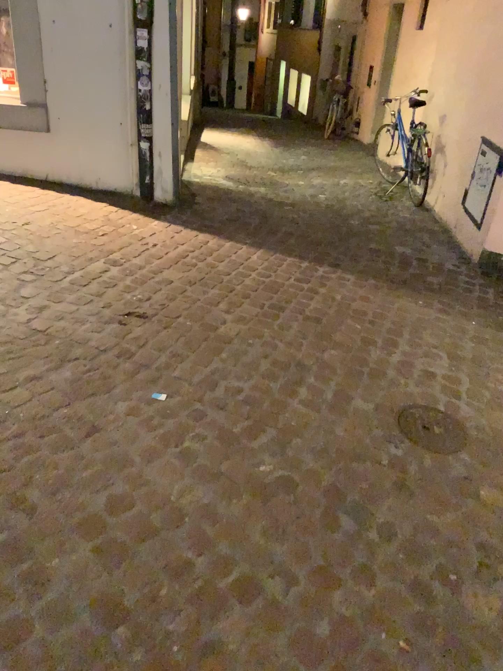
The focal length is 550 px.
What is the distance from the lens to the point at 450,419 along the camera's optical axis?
2350 mm

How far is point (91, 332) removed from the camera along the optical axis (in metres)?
2.55

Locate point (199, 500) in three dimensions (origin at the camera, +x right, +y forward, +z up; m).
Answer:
(-0.16, 1.75, -0.54)

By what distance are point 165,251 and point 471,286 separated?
198cm

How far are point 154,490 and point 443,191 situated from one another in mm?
3912

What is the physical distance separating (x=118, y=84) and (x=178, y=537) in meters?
3.45

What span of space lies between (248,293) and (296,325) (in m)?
0.40

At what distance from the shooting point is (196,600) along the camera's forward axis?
1433mm

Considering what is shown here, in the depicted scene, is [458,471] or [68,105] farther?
[68,105]

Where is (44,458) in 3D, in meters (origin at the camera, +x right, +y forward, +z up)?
(-0.67, 1.80, -0.42)

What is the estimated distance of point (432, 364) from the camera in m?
2.71

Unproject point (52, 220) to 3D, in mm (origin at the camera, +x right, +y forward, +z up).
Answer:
(-1319, 3691, 719)

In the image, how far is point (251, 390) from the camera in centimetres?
234

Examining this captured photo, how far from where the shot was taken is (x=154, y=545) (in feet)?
5.13

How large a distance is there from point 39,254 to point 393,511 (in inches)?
95.1

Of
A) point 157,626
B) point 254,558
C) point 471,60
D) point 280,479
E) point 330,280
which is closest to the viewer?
point 157,626

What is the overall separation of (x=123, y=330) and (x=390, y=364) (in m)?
1.28

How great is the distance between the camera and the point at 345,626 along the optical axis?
1435 mm

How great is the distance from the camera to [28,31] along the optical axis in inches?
153

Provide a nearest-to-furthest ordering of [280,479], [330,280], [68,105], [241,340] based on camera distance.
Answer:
1. [280,479]
2. [241,340]
3. [330,280]
4. [68,105]

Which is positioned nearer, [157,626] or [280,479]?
[157,626]

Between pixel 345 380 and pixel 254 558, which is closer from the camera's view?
pixel 254 558

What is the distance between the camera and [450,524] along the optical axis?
5.99 ft
